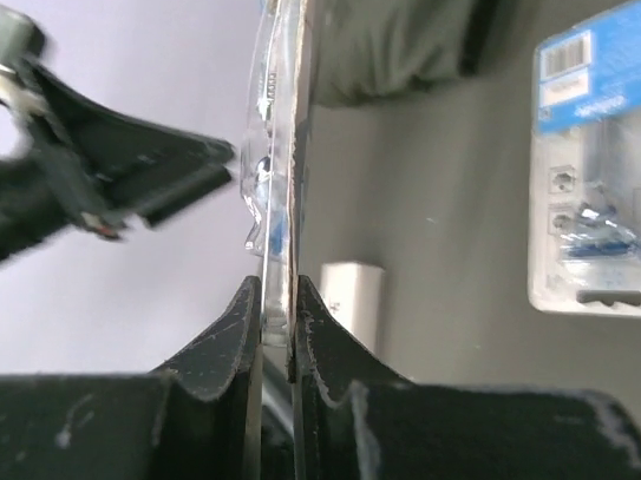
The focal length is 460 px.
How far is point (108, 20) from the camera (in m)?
0.629
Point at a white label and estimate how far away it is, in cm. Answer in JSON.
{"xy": [569, 87], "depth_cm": 30.1}
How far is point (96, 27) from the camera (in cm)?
62.5
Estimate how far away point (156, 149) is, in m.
0.265
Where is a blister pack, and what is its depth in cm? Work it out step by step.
Pixel: (601, 138)
Endpoints: (599, 14), (599, 313)
Size in the image = 313 − 14 = 299 px
Physical size ≈ 19.0 cm
Distance = focal length × physical size ÷ size in the image = 460 × 19.0 ÷ 299 = 29.2 cm
